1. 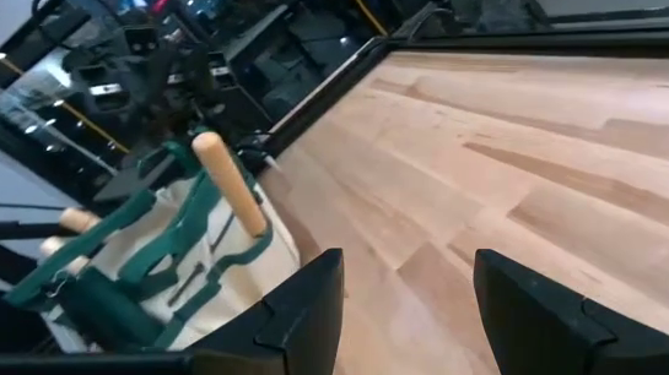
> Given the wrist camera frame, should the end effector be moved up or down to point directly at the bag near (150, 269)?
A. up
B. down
B
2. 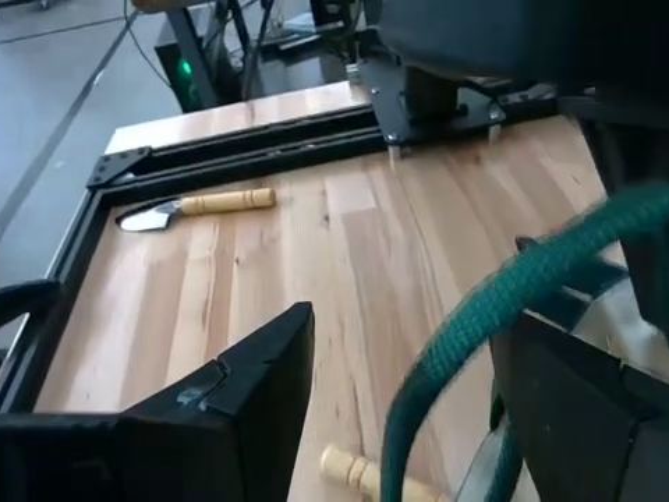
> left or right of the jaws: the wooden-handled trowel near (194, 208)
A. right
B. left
B
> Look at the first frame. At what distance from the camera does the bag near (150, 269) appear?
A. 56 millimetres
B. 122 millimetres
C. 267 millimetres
C
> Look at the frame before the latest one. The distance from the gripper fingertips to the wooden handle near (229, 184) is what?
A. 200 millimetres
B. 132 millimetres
A
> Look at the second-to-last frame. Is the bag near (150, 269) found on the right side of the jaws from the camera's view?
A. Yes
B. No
B
